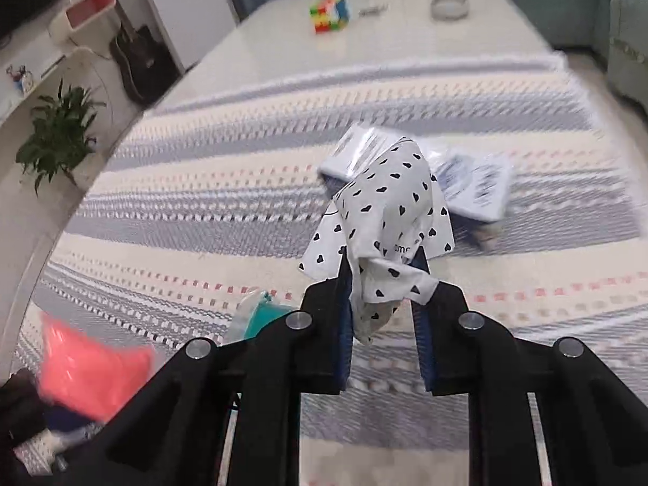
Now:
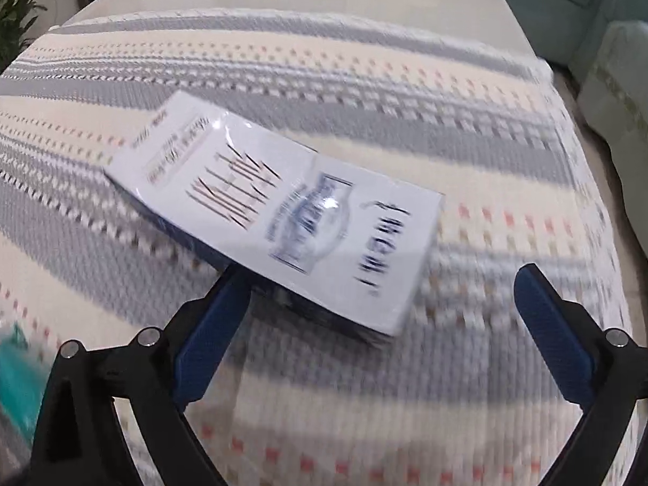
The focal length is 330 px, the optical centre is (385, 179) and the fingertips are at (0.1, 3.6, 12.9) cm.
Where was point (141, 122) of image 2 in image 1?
[318, 152]
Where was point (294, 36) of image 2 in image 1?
[385, 80]
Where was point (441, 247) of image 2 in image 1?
[520, 175]
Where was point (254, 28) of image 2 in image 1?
[351, 80]
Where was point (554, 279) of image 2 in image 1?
[592, 178]
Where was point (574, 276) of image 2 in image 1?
[603, 176]
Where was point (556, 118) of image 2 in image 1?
[573, 90]
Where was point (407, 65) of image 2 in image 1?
[469, 82]
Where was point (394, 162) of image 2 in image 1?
[481, 141]
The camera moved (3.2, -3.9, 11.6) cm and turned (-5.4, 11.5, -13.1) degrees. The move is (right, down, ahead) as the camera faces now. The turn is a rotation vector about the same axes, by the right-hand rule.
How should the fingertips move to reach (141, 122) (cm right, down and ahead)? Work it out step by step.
Same point in image 1: (318, 152)
Lens distortion: too large to triangulate
Depth ≈ 16.7 cm
Right of the camera ≈ -15.7 cm
Down from the camera ≈ -3.7 cm
From the fingertips = (right, down, depth) - fingertips = (-15.7, -3.7, 16.7) - (0.1, 3.6, 12.9) = (-15.8, -7.3, 3.8) cm
Between the fingers? no
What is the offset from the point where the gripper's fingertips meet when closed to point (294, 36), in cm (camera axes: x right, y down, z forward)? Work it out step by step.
Same point in image 1: (385, 80)
Lens distortion: too large to triangulate
Depth ≈ 25.2 cm
Right of the camera ≈ -7.6 cm
Down from the camera ≈ -12.0 cm
From the fingertips = (right, down, depth) - fingertips = (-7.6, -12.0, 25.2) - (0.1, 3.6, 12.9) = (-7.7, -15.6, 12.3) cm
Between the fingers? no
